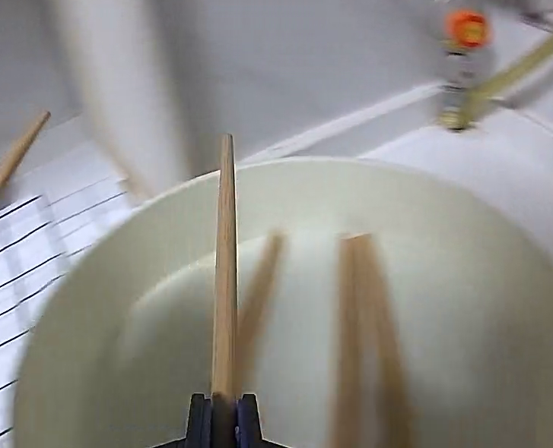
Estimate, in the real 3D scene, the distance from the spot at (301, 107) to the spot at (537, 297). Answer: 25.2cm
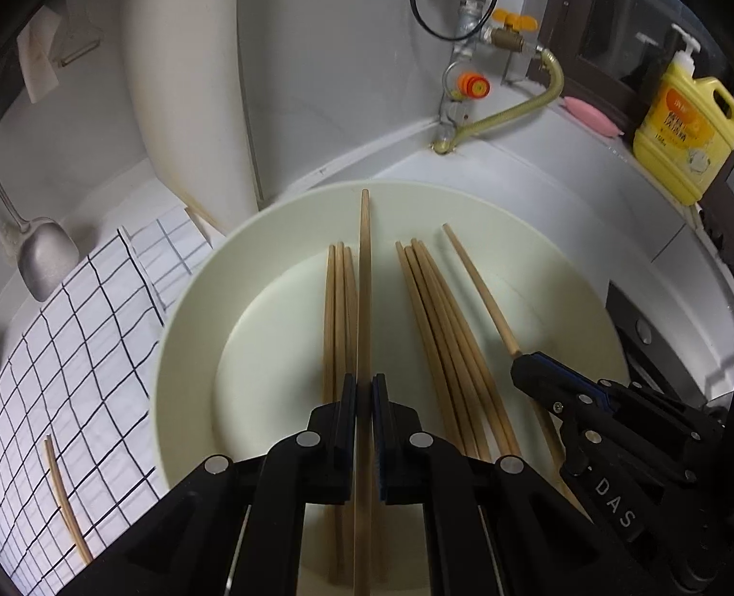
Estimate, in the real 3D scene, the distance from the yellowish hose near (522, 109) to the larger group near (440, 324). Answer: 28.7cm
